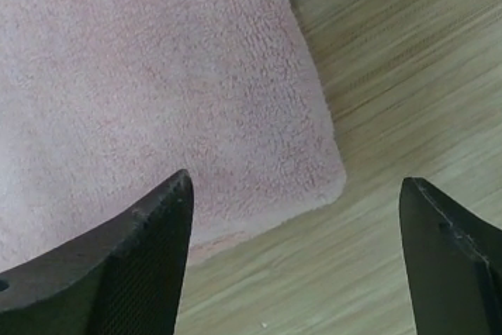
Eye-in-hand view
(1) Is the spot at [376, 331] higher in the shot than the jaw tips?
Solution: No.
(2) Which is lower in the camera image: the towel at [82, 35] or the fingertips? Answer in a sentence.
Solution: The fingertips are lower in the camera image.
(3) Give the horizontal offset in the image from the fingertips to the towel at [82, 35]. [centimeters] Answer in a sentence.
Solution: The side offset from the fingertips to the towel at [82, 35] works out to 7.1 centimeters to the left.
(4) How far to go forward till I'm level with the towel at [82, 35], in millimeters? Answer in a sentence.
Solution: In the gripper's forward direction, the gap from the tips to the towel at [82, 35] measures 55 millimeters.
